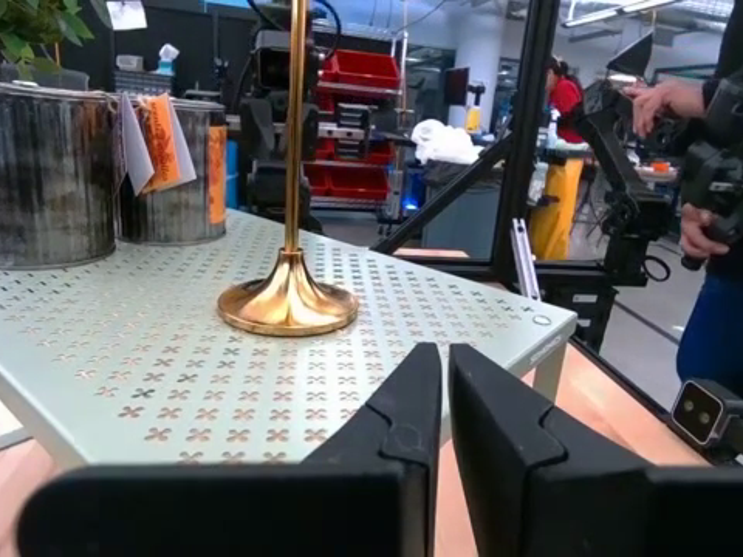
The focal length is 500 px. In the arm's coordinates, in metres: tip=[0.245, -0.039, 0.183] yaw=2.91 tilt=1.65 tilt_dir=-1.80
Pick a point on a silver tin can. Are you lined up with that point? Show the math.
Silver tin can: at (22, 133)
Going straight down, the gripper lands at: (420, 550)
Error right in the image: about -0.202 m
Error up in the image: about 0.156 m
Image right, in the arm's axes = (cos(yaw), sin(yaw)) = (cos(2.91), sin(2.91)) = (-0.973, 0.230)
Image up, in the arm's axes = (-sin(yaw), cos(yaw)) = (-0.230, -0.973)
Move = error right * image right + error up * image up = -0.202 * (-0.973, 0.230) + 0.156 * (-0.230, -0.973) = (0.161, -0.198) m
New position = tip + move = (0.245, -0.039) + (0.161, -0.198) = (0.406, -0.237) m
Distance to move = sqrt(0.161^2 + (-0.198)^2) = 0.255 m
Lined up (within 0.02 m)? 0.255 >= 0.02, so no
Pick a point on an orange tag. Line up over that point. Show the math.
Orange tag: at (219, 132)
Going straight down, the gripper lands at: (420, 550)
Error right in the image: about -0.138 m
Error up in the image: about 0.252 m
Image right, in the arm's axes = (cos(yaw), sin(yaw)) = (cos(2.91), sin(2.91)) = (-0.973, 0.230)
Image up, in the arm's axes = (-sin(yaw), cos(yaw)) = (-0.230, -0.973)
Move = error right * image right + error up * image up = -0.138 * (-0.973, 0.230) + 0.252 * (-0.230, -0.973) = (0.076, -0.277) m
New position = tip + move = (0.245, -0.039) + (0.076, -0.277) = (0.321, -0.316) m
Distance to move = sqrt(0.076^2 + (-0.277)^2) = 0.287 m
Lined up to begin with (within 0.02 m)? 0.287 >= 0.02, so no
